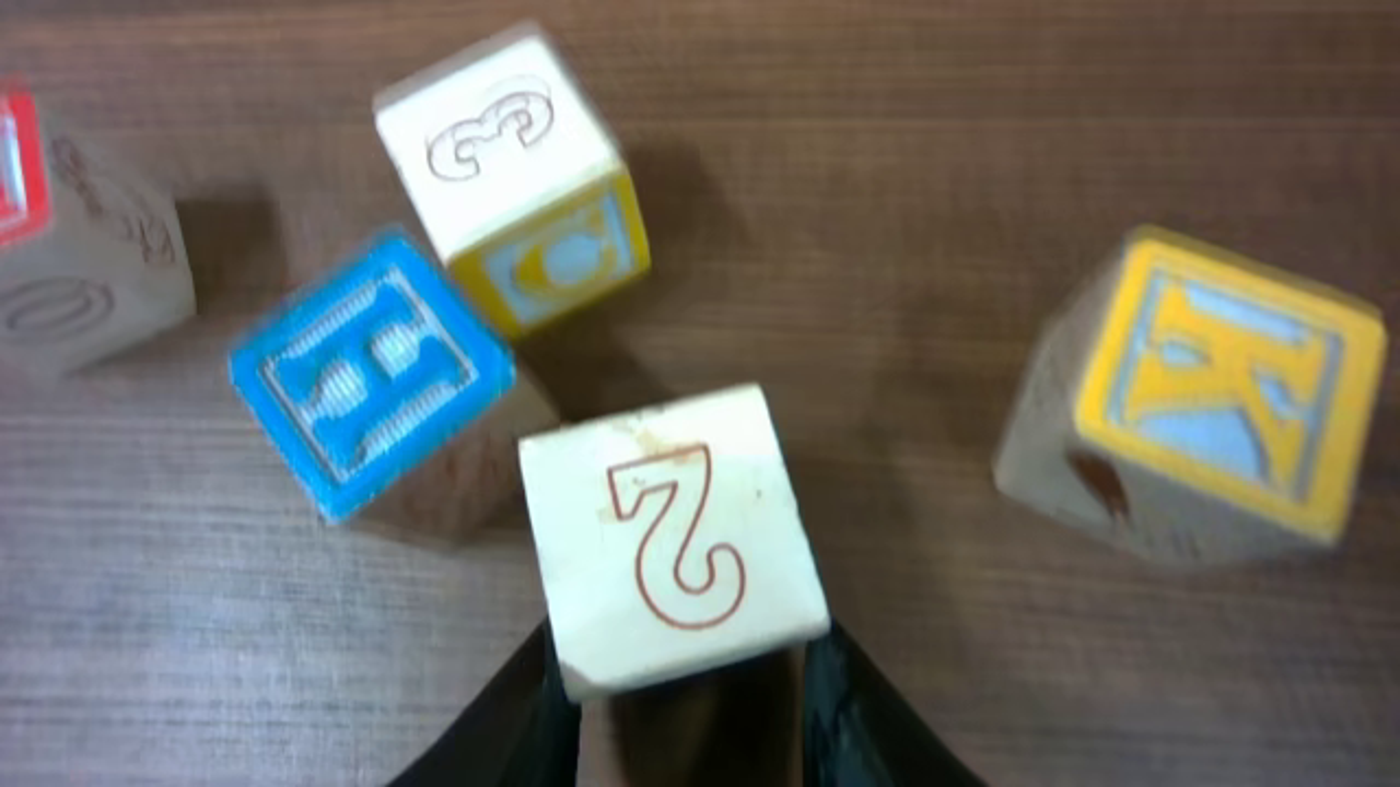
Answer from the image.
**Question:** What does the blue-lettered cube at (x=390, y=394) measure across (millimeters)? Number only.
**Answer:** 30

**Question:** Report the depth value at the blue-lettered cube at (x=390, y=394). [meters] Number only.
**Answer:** 0.092

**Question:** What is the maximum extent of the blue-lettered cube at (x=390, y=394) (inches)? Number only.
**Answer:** 1.7

